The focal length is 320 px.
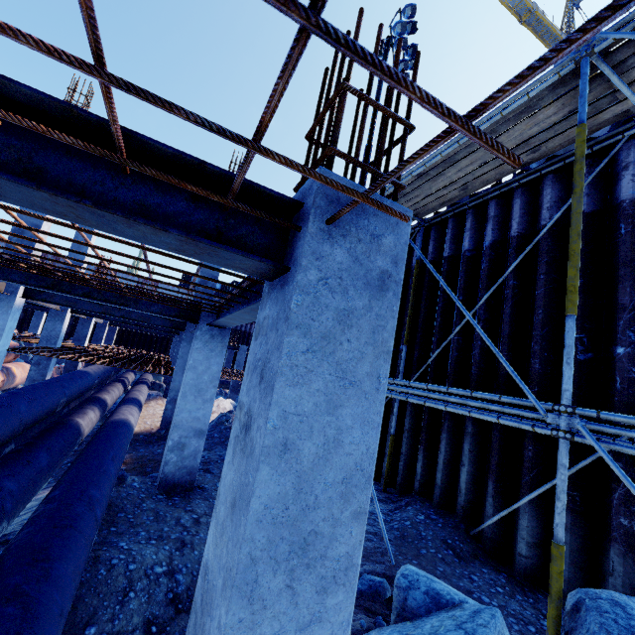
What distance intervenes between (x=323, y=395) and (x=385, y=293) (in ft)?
2.07

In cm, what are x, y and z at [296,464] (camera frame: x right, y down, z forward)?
(-10, 66, 142)

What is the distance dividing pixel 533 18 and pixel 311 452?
65186 mm

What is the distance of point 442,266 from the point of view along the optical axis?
7.11m

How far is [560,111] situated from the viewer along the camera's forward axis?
4320 millimetres

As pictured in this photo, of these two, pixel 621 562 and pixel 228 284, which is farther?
pixel 621 562

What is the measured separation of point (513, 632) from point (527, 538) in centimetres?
136

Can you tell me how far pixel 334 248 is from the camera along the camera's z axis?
62.2 inches

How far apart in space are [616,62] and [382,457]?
292 inches

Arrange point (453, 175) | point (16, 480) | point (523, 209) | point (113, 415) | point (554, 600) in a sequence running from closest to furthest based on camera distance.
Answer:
point (554, 600), point (16, 480), point (523, 209), point (453, 175), point (113, 415)

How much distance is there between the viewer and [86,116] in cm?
128

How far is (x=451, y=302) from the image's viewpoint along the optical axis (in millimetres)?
6590

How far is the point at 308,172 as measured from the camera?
1.12 metres

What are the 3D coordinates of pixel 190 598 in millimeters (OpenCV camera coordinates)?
(-1389, 3064, 3459)

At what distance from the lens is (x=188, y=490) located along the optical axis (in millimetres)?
5707

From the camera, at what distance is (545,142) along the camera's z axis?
4801mm

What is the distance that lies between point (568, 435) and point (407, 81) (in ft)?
10.5

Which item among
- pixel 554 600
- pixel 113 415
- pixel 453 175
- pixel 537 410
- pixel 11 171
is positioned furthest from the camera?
pixel 113 415

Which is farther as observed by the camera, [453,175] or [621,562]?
[453,175]

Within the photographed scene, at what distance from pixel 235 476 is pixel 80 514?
2.87m

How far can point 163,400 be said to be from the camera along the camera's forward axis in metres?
13.9

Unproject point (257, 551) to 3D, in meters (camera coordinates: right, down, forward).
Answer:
(-0.25, 0.97, 1.32)

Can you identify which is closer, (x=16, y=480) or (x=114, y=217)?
(x=114, y=217)
